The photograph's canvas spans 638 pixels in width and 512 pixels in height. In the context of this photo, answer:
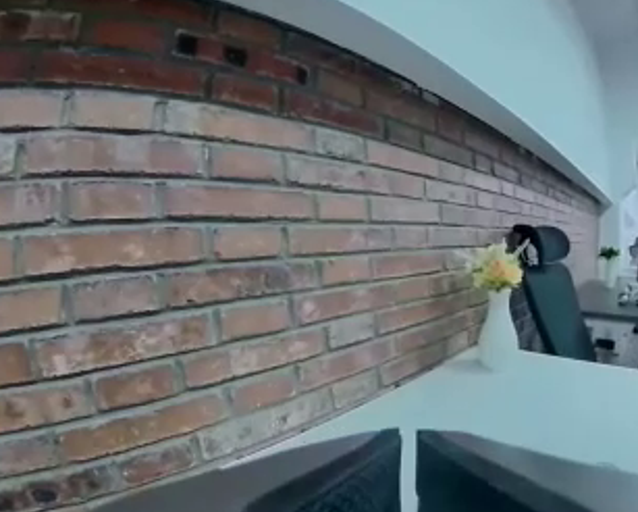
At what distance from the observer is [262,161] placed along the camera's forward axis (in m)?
0.498

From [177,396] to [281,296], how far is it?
0.700 feet

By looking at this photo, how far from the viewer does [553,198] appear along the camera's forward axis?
1.286m

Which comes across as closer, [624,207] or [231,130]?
[231,130]

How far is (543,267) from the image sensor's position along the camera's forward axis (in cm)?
87.6

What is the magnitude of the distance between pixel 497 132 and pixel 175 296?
105.8cm

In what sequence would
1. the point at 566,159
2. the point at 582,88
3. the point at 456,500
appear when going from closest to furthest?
the point at 456,500
the point at 566,159
the point at 582,88

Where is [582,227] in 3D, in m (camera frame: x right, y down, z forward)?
(1.798, -0.230, 1.676)

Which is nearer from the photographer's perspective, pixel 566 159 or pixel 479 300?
pixel 479 300

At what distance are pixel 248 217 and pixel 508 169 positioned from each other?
0.947m

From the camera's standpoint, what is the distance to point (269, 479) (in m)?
0.076

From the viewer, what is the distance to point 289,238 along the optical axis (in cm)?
52.4

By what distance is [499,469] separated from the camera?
0.062m

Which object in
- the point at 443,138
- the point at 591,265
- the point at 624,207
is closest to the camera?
the point at 443,138

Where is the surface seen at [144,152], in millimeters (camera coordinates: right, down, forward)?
(-236, -136, 409)

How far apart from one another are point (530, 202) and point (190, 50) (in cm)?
125.8

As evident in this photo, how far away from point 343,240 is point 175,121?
33.2 centimetres

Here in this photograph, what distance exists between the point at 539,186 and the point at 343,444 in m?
1.490

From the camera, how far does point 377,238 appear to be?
0.625 metres

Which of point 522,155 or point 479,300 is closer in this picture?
point 479,300

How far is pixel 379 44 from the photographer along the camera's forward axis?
50.3cm

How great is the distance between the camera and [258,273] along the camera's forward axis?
0.495 metres

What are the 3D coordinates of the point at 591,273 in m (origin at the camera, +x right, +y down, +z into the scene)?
(2.100, 0.113, 1.854)
